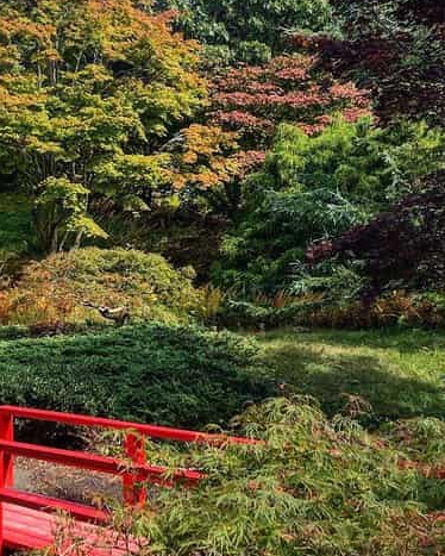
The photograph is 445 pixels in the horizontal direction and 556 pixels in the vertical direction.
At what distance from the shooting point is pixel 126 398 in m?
7.05

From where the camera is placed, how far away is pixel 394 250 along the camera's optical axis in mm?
7242

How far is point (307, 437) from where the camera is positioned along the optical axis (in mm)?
3033

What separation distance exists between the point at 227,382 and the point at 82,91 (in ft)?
31.0

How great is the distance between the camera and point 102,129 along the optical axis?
15.3 m

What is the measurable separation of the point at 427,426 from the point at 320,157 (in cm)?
1112

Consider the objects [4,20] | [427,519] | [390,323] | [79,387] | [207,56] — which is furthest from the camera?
[207,56]

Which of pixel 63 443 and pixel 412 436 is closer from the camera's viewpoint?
pixel 412 436

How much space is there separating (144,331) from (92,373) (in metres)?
1.46

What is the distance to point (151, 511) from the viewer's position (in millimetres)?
2544

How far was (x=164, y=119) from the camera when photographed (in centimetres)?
1686

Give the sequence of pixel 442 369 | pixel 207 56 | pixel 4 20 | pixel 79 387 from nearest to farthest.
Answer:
pixel 79 387 < pixel 442 369 < pixel 4 20 < pixel 207 56

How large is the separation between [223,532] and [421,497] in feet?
2.41

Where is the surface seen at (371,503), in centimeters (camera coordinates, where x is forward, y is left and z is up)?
(255, -41, -63)

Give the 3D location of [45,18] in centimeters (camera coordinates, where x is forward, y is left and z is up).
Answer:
(1602, 349, 513)

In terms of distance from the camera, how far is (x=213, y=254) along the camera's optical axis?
54.9ft

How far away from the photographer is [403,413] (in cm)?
824

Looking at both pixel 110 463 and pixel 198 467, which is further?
pixel 110 463

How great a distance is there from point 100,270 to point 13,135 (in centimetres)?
350

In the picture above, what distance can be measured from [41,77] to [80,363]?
945 centimetres

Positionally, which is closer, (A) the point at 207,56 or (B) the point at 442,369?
(B) the point at 442,369

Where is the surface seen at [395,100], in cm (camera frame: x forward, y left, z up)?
(724, -146, 152)

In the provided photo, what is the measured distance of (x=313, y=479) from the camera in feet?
8.96
